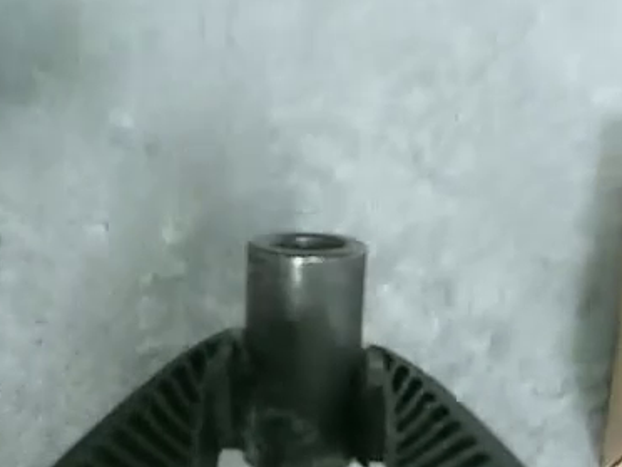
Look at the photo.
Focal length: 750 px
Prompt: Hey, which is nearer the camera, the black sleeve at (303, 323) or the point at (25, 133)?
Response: The black sleeve at (303, 323)

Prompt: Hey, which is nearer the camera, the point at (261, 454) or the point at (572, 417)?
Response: The point at (261, 454)

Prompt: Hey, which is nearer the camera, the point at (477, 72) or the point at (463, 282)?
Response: The point at (463, 282)

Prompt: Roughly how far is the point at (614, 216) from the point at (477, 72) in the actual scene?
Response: 102 mm

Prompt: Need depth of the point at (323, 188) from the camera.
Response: 343 mm

